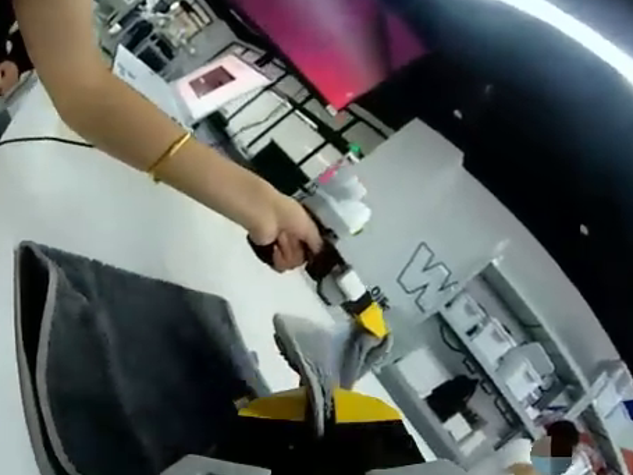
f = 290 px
Input: Taking 350 cm as the threshold, is the point at x=472, y=375 beyond it from the camera? Reply YES or NO.
Output: NO
Input: What's the spatial distance between the dark grey towel seen at x=127, y=374 and the point at x=68, y=315, in centimetres?
Output: 7.4
Input: If I'm looking through this camera, how far away is the dark grey towel seen at x=127, y=374, in centimetres?
Output: 19.7
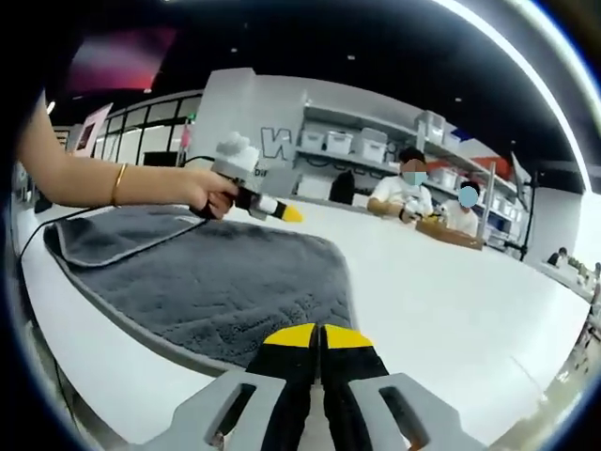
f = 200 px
Input: Taking 400 cm as the threshold, is the point at x=321, y=101 beyond it from the camera? Reply YES or NO.
Output: NO
Input: What's the spatial distance between the point at x=317, y=102 and the white desk seen at x=451, y=302, in centimetres?
Output: 302.9
Input: If I'm looking through this camera, how far away is the white desk seen at x=451, y=302, in centimetres?
Output: 20.6
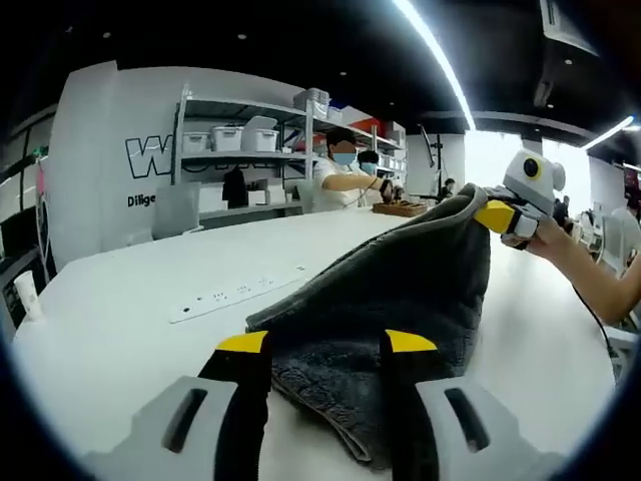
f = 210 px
Input: Taking 70 cm as the threshold, is the white power strip seen at x=238, y=294 beyond it from the camera? Reply YES or NO.
Output: NO
Input: What's the spatial distance between the point at x=417, y=377 and the white power strip seen at x=238, y=294, in centimetres?
Output: 29.9
Input: If I'm looking through this camera, how far away is the point at x=416, y=67, in centimetres?
Output: 228.7
